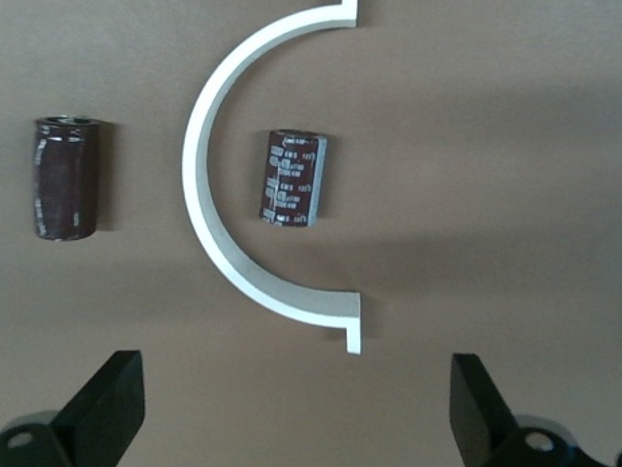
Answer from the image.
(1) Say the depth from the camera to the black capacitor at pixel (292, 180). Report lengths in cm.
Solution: 26.1 cm.
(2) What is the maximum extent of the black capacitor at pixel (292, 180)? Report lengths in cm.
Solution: 4.8 cm.
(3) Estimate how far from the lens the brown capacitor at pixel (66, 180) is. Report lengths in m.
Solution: 0.265 m.
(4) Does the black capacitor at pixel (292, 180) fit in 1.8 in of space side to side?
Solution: Yes.
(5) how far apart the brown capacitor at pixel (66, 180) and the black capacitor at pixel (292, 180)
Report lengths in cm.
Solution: 11.5 cm.
